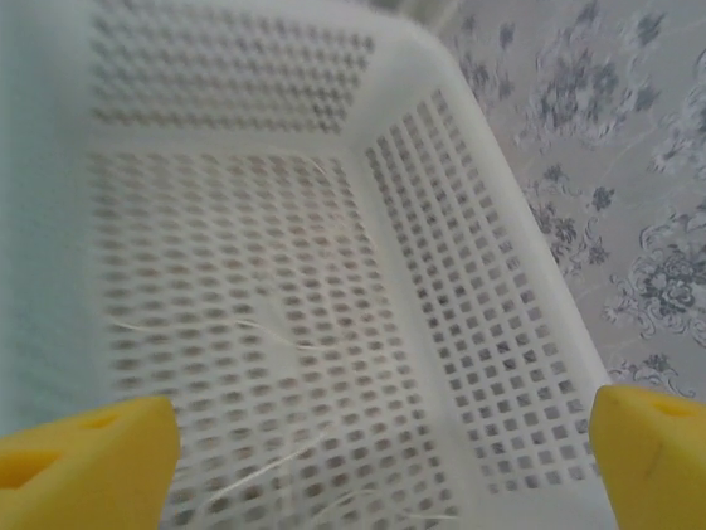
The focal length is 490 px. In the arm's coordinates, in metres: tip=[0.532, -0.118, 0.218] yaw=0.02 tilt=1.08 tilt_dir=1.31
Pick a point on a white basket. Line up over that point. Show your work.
White basket: pixel (477, 305)
Spot straight below the gripper: (209, 493)
Error right in the picture ≈ 0.137 m
Error up in the picture ≈ 0.102 m
Picture right, in the arm's axes = (cos(yaw), sin(yaw)) = (cos(0.02), sin(0.02)) = (1.000, 0.020)
Picture up, in the arm's axes = (-sin(yaw), cos(yaw)) = (-0.020, 1.000)
Move = error right × picture right + error up × picture up = 0.137 × (1.000, 0.020) + 0.102 × (-0.020, 1.000) = (0.135, 0.105) m
Goal = tip + move = (0.532, -0.118) + (0.135, 0.105) = (0.667, -0.013) m
Length of the move = √(0.135² + 0.105²) = 0.171 m
Lined up to begin with (within 0.02 m)? 0.171 ≥ 0.02, so no
